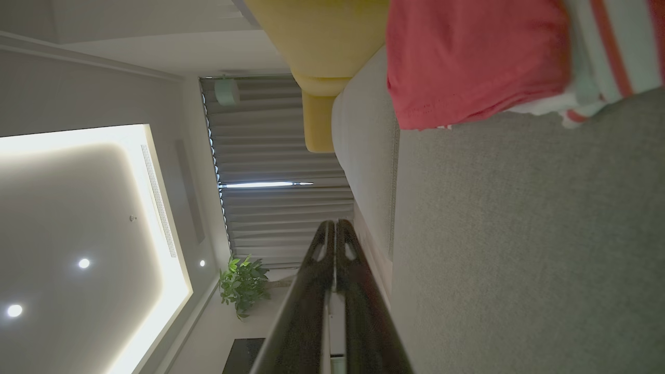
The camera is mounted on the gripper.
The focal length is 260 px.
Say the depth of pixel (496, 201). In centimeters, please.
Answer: 16.2 centimeters
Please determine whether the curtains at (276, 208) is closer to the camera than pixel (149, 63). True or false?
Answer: False
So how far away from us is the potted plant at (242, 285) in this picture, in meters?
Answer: 3.258 meters
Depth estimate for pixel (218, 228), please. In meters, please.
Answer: 3.940 meters
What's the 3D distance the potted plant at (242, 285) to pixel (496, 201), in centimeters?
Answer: 348.8 centimeters
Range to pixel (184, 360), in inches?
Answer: 107.3 inches
